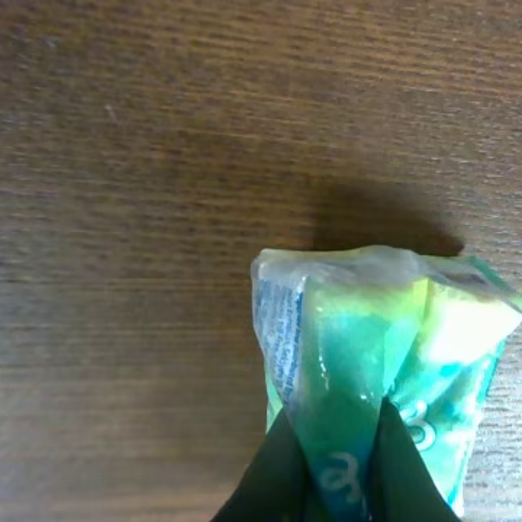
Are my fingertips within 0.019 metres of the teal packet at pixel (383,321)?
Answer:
No
